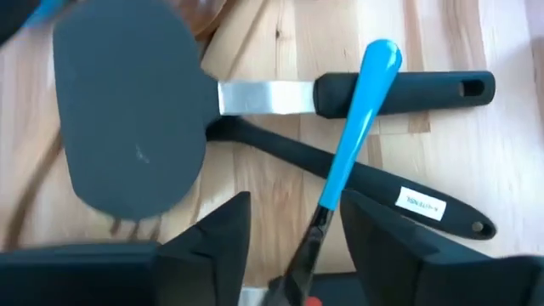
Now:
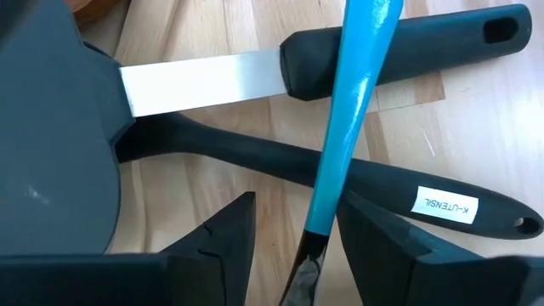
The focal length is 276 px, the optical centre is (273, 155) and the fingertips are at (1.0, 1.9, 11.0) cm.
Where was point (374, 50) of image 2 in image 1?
[378, 92]
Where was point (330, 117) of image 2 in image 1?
[343, 132]
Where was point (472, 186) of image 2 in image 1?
[443, 193]
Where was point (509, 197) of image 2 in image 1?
[470, 205]
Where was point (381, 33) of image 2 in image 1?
[383, 82]
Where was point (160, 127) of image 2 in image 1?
[224, 124]
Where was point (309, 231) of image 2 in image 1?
[320, 203]
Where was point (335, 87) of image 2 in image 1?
[349, 112]
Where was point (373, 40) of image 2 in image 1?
[378, 85]
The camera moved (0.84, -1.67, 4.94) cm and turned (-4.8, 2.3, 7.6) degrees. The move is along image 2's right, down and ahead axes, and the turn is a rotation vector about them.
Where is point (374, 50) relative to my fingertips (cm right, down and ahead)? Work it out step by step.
Match in image 1: (378, 92)
Lens distortion: small
With the camera's turn undone = (378, 92) rotated by (4.8, -2.3, -7.6) degrees = (357, 55)
Disparity in x = 357 − 374 = -17 px
Pixels from centre = 357 − 273 = 84 px
Depth = (focal length × move right − pixels from centre × move ahead) ÷ disparity = (276 × 0.84 − 84 × 4.94) ÷ (-17) = (231.84 − 414.96) ÷ (-17) = -183.12 ÷ (-17) = 10.8 cm
Right of the camera = (x − centre x) × depth ÷ focal length = (374 − 273) × 10.8 ÷ 276 = 4.0 cm
Down from the camera = (y − centre y) × depth ÷ focal length = (50 − 155) × 10.8 ÷ 276 = -4.1 cm
From the fingertips = (right, down, depth) − fingertips = (4.0, -4.1, 10.8) − (1.0, 1.9, 11.0) = (3.0, -6.0, -0.2) cm
Between the fingers? no
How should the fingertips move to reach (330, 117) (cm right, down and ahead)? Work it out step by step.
Match in image 1: (343, 132)
Lens distortion: small
With the camera's turn undone = (343, 132) rotated by (4.8, -2.3, -7.6) degrees = (327, 100)
Disparity in y = 100 − 117 = -17 px
Pixels from centre = 100 − 155 = -55 px
Depth = (focal length × move down − pixels from centre × move ahead) ÷ disparity = (276 × (-1.67) − (-55) × 4.94) ÷ (-17) = (-460.92 − (-271.7)) ÷ (-17) = -189.22 ÷ (-17) = 11.1 cm
Right of the camera = (x − centre x) × depth ÷ focal length = (330 − 273) × 11.1 ÷ 276 = 2.3 cm
Down from the camera = (y − centre y) × depth ÷ focal length = (117 − 155) × 11.1 ÷ 276 = -1.5 cm
From the fingertips = (right, down, depth) − fingertips = (2.3, -1.5, 11.1) − (1.0, 1.9, 11.0) = (1.3, -3.4, 0.1) cm
Between the fingers? no
